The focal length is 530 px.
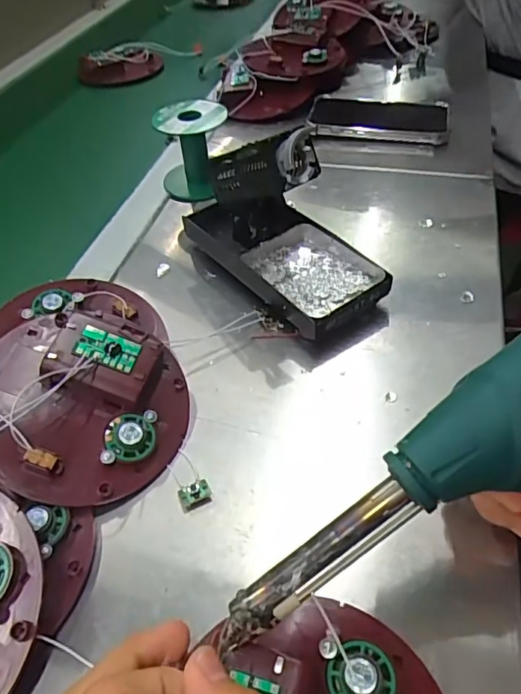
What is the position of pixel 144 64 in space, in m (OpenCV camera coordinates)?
(-0.164, -0.401, 0.747)

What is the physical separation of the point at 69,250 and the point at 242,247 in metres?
0.87

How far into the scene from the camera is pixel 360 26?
0.71m

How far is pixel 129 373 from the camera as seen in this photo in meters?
0.31

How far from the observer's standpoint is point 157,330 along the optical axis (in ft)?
1.19

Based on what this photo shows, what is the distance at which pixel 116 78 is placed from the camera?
2.402ft

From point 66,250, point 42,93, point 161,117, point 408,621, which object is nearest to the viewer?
point 408,621

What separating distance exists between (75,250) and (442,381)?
1.03 metres

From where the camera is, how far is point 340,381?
1.122ft

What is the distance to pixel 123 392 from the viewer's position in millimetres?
307

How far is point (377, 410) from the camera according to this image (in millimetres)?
326

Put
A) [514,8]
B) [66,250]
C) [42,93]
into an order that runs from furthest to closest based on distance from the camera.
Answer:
[66,250] → [42,93] → [514,8]

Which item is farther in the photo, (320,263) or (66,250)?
(66,250)

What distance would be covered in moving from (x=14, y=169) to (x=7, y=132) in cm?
7.7

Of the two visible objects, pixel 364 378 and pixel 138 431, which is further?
pixel 364 378

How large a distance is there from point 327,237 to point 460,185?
18.2 cm

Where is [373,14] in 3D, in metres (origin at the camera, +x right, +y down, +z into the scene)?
(0.154, -0.455, 0.719)

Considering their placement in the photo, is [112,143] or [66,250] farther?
[66,250]

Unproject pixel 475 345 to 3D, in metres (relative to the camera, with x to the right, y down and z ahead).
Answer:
(0.147, -0.001, 0.358)

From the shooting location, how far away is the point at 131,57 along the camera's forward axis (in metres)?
0.77

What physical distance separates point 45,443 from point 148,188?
0.975 feet

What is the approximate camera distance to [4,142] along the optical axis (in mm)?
963

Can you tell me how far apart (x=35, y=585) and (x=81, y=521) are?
46 mm
